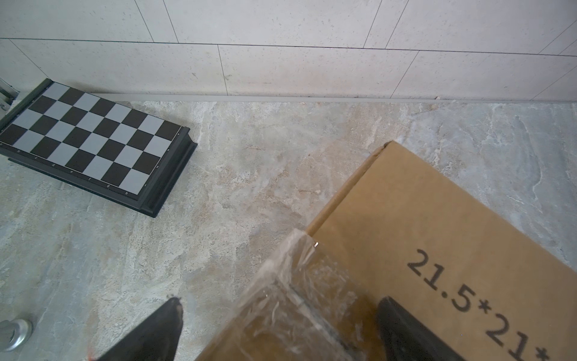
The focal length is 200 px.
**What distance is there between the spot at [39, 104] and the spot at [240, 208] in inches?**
13.1 inches

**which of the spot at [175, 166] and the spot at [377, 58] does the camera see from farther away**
the spot at [377, 58]

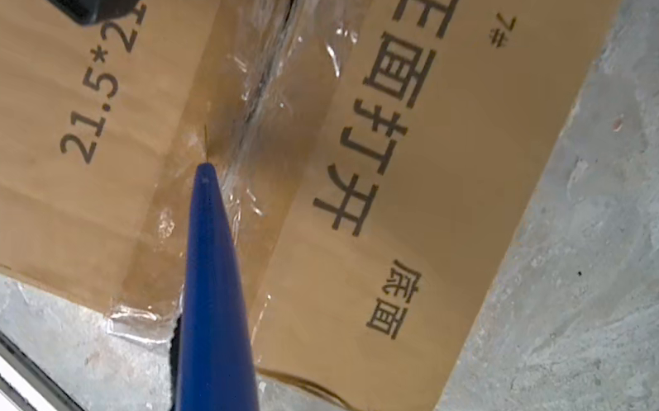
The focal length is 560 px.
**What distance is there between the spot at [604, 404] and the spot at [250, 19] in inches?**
16.4 inches

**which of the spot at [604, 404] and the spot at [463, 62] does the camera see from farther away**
the spot at [604, 404]

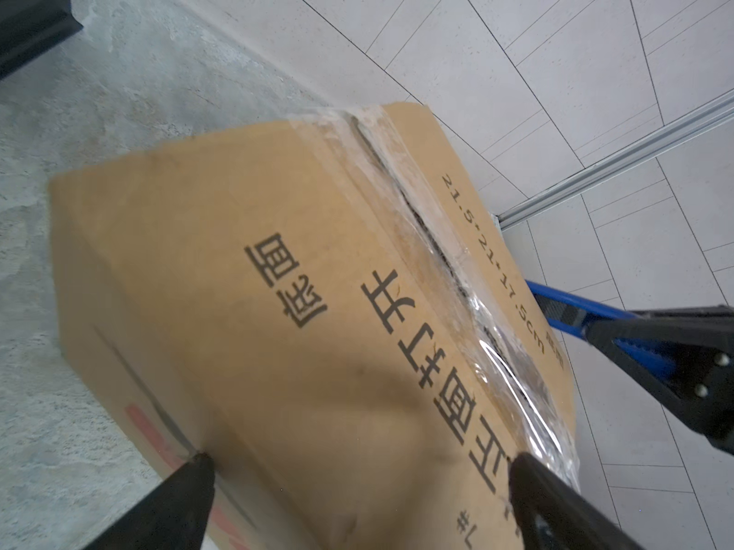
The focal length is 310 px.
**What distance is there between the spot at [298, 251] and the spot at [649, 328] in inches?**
9.3 inches

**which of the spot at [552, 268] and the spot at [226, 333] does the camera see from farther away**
the spot at [552, 268]

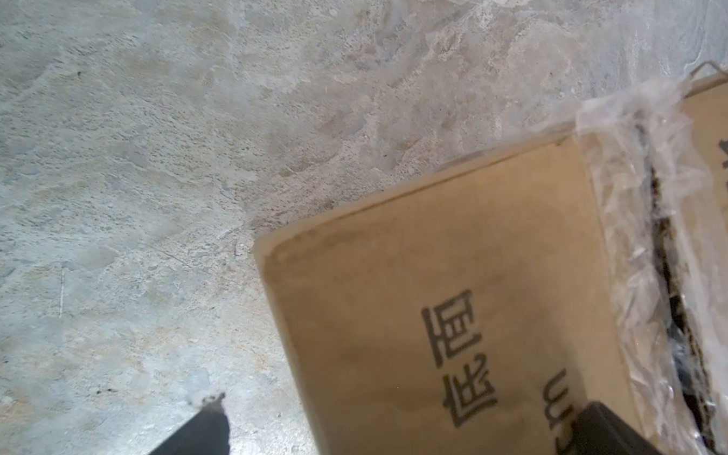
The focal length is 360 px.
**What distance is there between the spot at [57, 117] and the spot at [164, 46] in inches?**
2.6 inches

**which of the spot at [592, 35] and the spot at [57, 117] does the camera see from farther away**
the spot at [592, 35]

